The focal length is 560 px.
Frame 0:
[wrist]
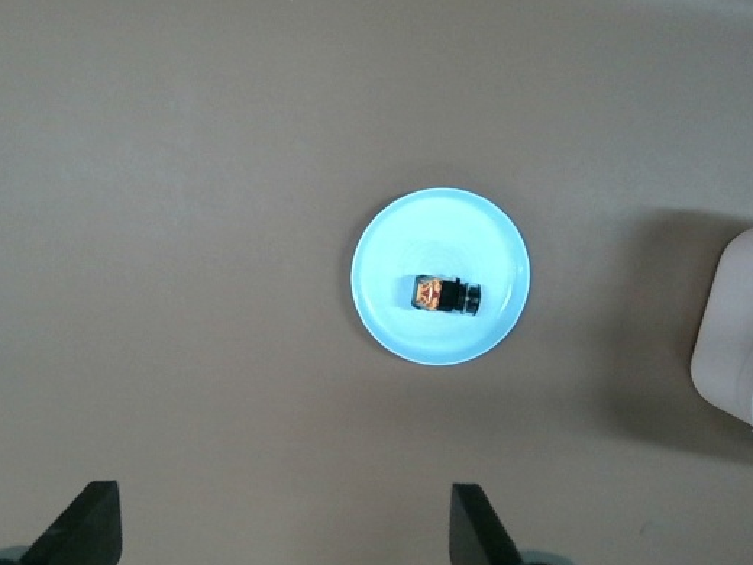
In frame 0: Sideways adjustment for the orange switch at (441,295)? 13.3 centimetres to the right.
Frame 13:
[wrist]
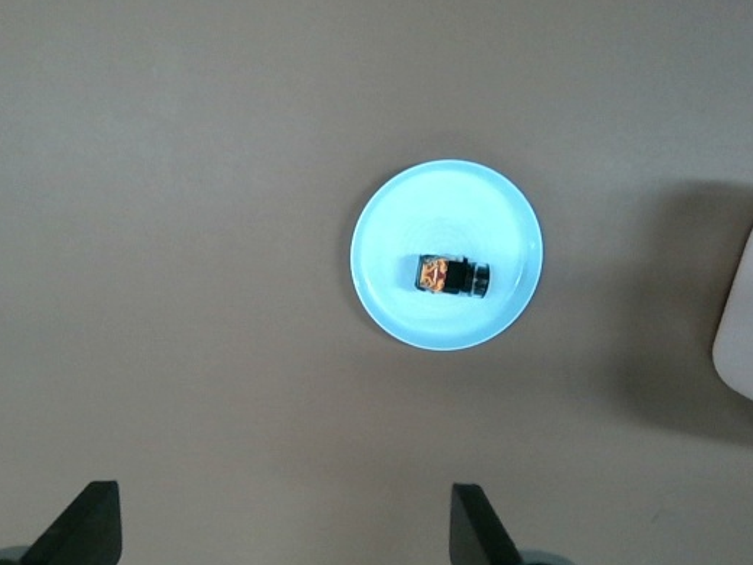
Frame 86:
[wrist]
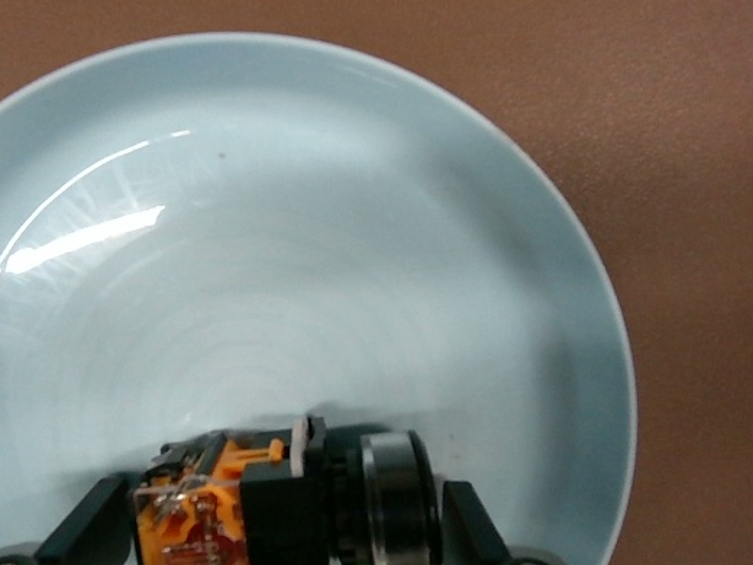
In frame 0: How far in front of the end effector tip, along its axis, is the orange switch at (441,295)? 41.5 centimetres.
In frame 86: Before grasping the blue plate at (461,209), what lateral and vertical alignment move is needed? 4.5 centimetres to the right, 8.7 centimetres up.
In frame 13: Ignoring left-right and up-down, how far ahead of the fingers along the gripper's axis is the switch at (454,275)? 37.7 centimetres.
